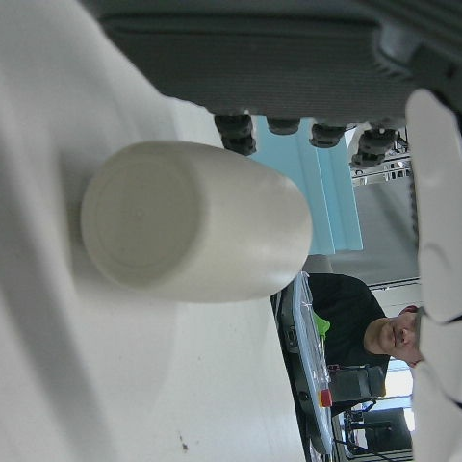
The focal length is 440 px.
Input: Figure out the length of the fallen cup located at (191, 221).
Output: roughly 9.5 cm
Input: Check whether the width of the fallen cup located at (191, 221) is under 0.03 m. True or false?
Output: false
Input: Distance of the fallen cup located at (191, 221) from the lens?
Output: roughly 13.7 cm
